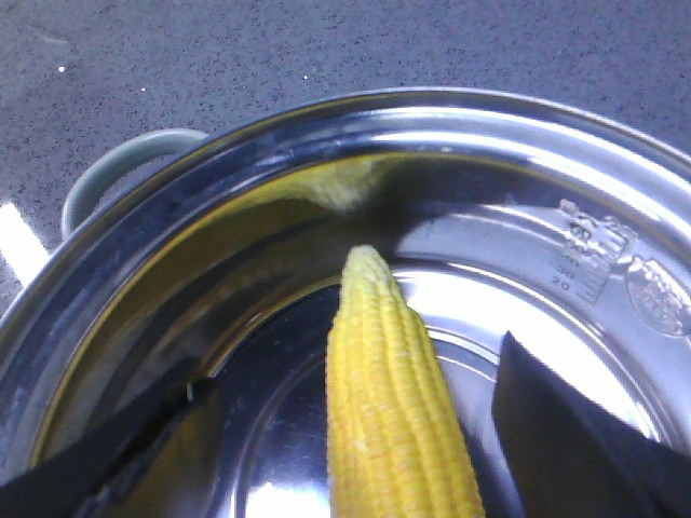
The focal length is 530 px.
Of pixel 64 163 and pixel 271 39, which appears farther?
pixel 271 39

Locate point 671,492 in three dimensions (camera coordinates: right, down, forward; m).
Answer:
(0.039, 0.029, 0.064)

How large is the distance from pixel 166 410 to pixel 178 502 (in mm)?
18

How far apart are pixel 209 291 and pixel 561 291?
13.2 cm

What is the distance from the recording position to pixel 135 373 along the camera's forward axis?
0.179 meters

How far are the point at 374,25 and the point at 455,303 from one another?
10.08 inches

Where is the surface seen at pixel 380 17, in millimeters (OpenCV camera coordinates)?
(28, -169, 396)

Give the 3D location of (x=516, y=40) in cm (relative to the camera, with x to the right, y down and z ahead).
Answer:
(11.9, -14.1, 36.7)

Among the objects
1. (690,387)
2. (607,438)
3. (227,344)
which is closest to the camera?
(607,438)

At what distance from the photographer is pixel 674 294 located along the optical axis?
0.539 feet

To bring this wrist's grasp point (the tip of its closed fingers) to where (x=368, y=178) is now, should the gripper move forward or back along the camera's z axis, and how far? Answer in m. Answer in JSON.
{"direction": "forward", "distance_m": 0.079}

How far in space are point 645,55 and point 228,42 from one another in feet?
0.946

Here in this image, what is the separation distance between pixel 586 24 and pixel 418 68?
12.0cm

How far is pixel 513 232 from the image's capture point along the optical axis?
198mm

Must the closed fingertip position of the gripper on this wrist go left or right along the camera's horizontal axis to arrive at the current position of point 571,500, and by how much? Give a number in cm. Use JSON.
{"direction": "right", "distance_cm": 3.2}

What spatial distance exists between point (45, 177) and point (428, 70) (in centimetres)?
26.5

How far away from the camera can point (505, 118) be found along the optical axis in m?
0.174

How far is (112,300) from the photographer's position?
0.168 meters

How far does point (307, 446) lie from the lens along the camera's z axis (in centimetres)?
21.5

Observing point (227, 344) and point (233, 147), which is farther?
point (227, 344)

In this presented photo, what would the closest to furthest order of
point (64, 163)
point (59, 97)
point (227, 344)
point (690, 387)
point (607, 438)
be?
point (607, 438) → point (690, 387) → point (227, 344) → point (64, 163) → point (59, 97)

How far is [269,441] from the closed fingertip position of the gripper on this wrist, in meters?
0.115

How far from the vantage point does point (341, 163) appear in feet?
0.624

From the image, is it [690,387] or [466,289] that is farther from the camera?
[466,289]

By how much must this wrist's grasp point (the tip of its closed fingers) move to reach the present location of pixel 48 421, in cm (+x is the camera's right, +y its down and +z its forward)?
(-8.6, 1.7, 3.5)

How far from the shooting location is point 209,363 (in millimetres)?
212

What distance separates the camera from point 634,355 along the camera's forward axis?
7.23 inches
